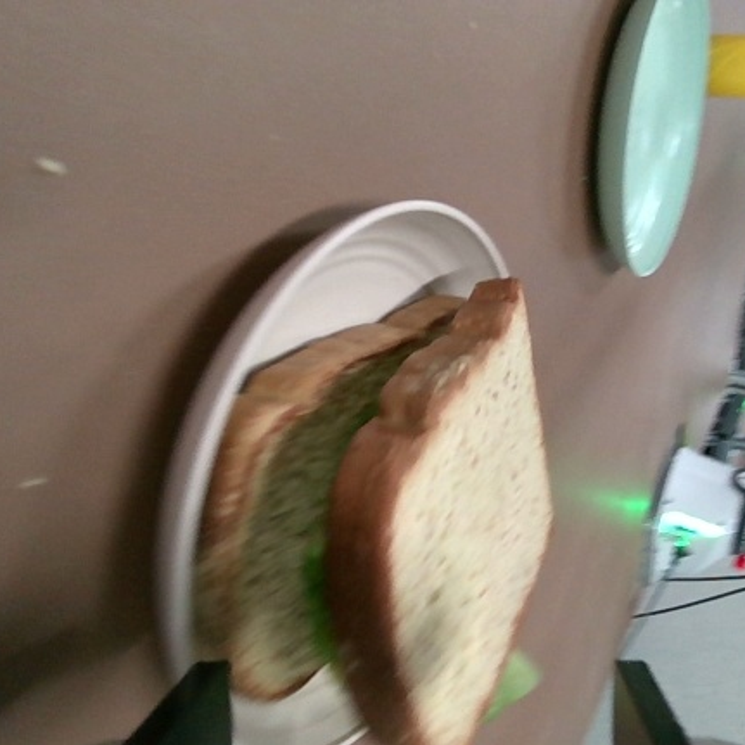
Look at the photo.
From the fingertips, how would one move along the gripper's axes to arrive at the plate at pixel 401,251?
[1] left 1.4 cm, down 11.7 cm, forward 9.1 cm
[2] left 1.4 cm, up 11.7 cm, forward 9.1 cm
[2] left 1.4 cm, up 11.7 cm, forward 9.1 cm
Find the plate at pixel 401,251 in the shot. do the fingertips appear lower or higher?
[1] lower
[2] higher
[1] lower
